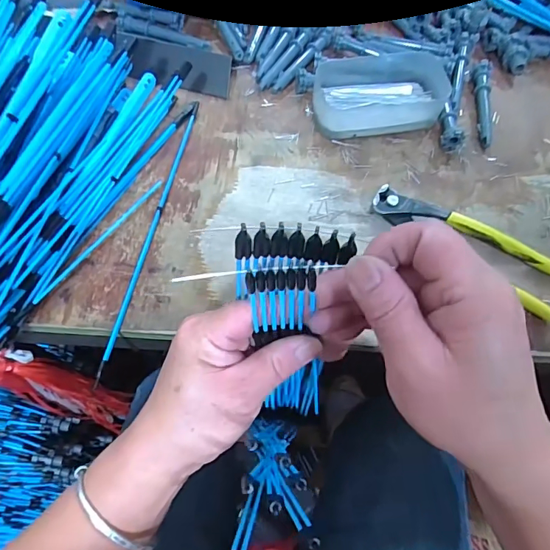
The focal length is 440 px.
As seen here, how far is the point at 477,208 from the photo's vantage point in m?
0.395

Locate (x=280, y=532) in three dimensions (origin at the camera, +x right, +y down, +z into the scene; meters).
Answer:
(0.005, 0.245, 0.422)

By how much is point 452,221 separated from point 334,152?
12.2 centimetres

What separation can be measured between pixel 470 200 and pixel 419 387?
27.6 cm

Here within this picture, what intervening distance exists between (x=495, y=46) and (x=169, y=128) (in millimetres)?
360

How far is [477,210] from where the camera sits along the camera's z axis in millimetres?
394

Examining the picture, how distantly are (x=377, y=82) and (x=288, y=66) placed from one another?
89 millimetres

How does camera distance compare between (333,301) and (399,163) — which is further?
(399,163)

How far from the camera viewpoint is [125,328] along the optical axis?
0.328 meters

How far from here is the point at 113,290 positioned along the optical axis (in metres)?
0.339

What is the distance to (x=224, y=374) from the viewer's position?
230 mm

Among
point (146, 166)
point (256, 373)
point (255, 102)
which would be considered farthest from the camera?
point (255, 102)

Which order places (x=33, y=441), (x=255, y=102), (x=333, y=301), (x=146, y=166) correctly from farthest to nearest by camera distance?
(x=33, y=441) → (x=255, y=102) → (x=146, y=166) → (x=333, y=301)

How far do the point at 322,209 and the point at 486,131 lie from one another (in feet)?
0.600

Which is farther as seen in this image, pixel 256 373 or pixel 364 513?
pixel 364 513

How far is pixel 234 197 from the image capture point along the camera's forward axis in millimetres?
382

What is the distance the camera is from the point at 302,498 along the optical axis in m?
0.431

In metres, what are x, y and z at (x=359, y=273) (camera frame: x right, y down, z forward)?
(0.035, -0.001, 0.185)

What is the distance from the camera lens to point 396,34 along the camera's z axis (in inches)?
19.13

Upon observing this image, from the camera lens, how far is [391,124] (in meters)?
0.411

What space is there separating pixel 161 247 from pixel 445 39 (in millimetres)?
368

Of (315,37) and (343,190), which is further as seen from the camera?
(315,37)

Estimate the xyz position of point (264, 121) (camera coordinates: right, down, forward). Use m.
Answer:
(-0.010, -0.146, 0.422)
